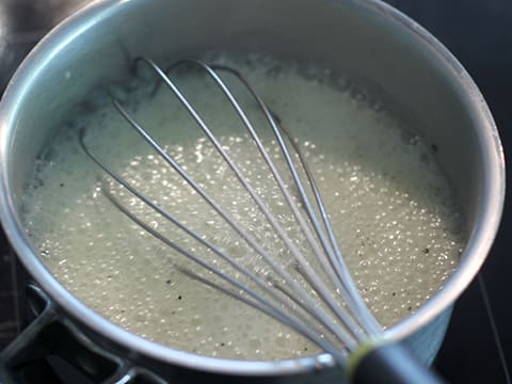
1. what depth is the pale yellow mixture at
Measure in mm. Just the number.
423
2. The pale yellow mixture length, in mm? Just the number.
155
